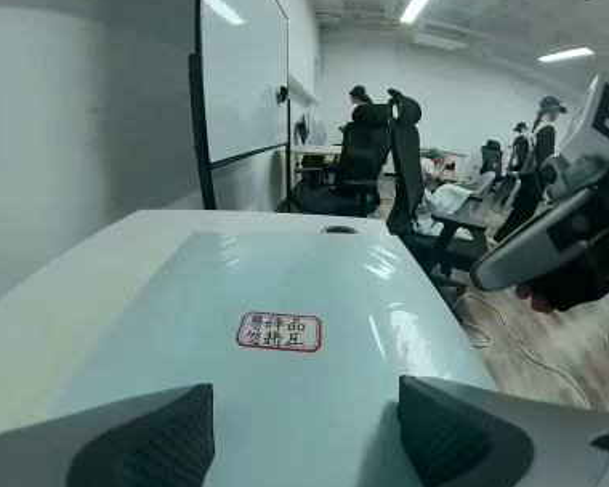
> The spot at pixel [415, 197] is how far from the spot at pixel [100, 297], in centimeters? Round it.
Around 131 cm.
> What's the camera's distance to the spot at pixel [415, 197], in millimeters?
That's 1205 mm.
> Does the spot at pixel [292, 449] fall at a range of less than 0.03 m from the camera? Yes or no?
No
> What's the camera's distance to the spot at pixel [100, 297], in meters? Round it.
Looks like 0.25 m.
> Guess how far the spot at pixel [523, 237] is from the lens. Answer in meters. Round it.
The depth is 0.12 m.
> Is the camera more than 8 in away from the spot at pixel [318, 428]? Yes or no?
No
